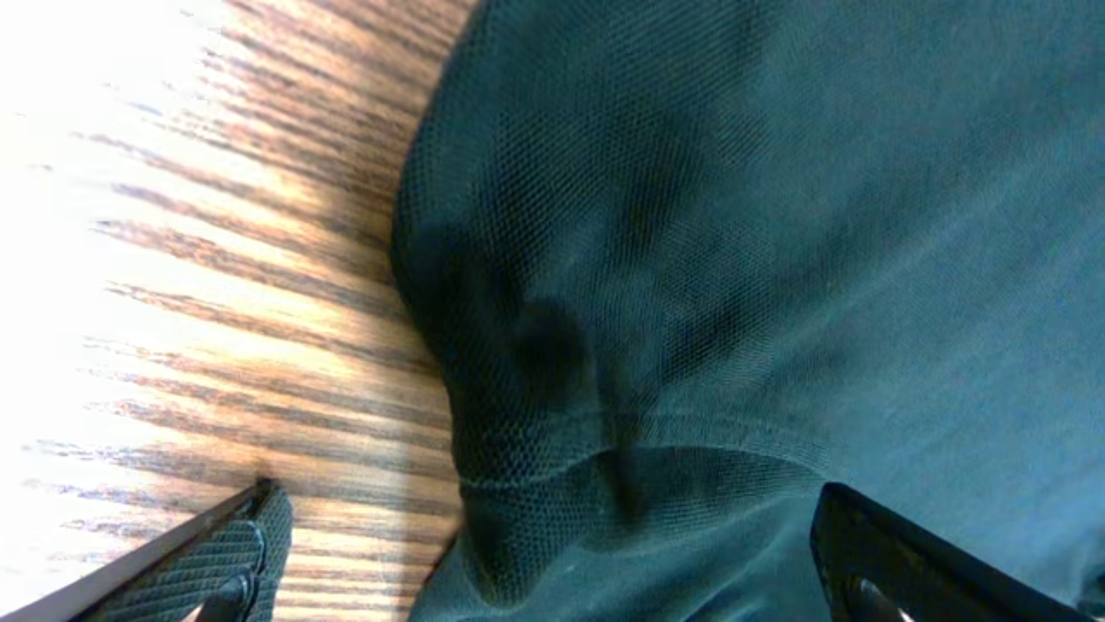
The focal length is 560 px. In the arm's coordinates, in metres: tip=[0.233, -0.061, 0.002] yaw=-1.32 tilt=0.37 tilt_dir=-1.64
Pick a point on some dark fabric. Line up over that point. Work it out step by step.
Dark fabric: at (726, 260)
Spot straight below the gripper: (517, 438)
Gap right in the image ≈ 0.040 m
Gap up in the image ≈ 0.033 m
Image right, in the arm's axes = (cos(yaw), sin(yaw)) = (cos(-1.32), sin(-1.32)) = (0.248, -0.969)
Image up, in the arm's axes = (-sin(yaw), cos(yaw)) = (0.969, 0.248)
Move = gap right · image right + gap up · image up = 0.040 · (0.248, -0.969) + 0.033 · (0.969, 0.248) = (0.042, -0.031) m
New position = tip + move = (0.233, -0.061) + (0.042, -0.031) = (0.275, -0.092) m
Length of the move = √(0.042² + (-0.031)²) = 0.052 m
Lined up before the move (within 0.02 m)? 0.052 ≥ 0.02, so no
